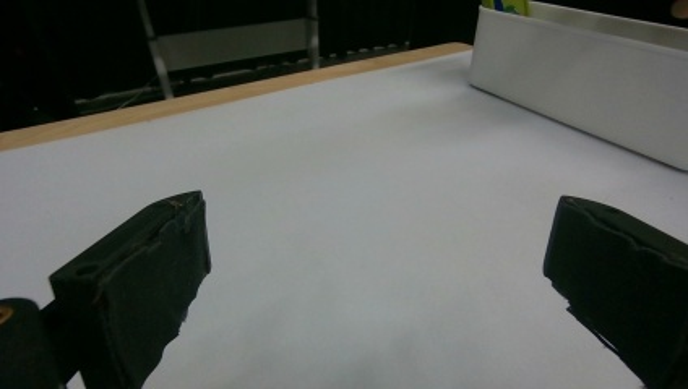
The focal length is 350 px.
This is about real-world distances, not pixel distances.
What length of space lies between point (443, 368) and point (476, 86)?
38.4 cm

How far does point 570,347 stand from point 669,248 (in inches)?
5.87

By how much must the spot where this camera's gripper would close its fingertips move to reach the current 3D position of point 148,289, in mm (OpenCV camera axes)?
(-46, 10, -48)

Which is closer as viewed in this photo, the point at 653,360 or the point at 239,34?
the point at 653,360

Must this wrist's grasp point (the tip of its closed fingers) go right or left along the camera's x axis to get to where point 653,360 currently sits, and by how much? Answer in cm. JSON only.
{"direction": "right", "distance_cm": 4.9}

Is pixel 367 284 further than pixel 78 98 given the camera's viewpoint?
No

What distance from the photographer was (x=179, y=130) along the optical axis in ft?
1.173

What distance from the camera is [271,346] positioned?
7.12 inches

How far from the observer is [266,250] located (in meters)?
0.233

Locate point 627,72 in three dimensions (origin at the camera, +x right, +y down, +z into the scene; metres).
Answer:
(0.258, -0.113, 0.319)

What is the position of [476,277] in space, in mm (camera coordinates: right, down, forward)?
(82, 51, 218)

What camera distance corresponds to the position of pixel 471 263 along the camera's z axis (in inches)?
8.97

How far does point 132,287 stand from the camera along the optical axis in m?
0.061

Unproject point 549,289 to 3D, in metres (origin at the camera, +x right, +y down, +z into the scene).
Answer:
(0.124, 0.057, 0.212)

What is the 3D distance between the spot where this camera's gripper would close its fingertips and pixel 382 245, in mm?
129

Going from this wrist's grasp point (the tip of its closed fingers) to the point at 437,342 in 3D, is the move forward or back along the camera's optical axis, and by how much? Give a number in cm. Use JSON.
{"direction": "forward", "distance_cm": 7.1}

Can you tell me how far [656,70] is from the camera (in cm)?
30.2

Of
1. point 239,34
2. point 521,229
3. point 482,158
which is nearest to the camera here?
point 521,229

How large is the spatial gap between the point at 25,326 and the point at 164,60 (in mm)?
1779

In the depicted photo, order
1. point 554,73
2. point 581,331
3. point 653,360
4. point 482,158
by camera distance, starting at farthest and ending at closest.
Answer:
point 554,73 → point 482,158 → point 581,331 → point 653,360

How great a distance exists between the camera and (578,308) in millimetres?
83

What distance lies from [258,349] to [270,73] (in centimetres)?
219.1

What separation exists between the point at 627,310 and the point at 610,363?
146 mm

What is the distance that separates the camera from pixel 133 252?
6.3 cm

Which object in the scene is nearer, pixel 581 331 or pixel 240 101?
pixel 581 331

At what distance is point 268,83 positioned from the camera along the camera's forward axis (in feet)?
1.656

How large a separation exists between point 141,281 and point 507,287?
8.09 inches
